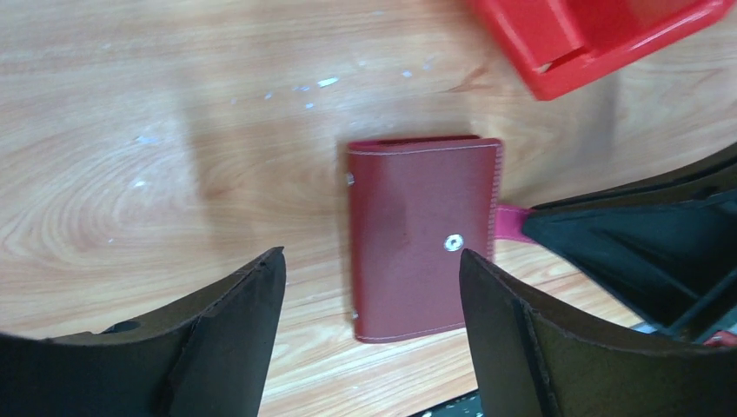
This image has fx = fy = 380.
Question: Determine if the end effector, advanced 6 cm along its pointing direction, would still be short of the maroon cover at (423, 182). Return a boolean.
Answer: false

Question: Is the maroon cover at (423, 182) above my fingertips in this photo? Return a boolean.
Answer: true

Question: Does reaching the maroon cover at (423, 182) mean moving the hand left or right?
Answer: right

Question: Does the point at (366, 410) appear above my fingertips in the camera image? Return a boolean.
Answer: false

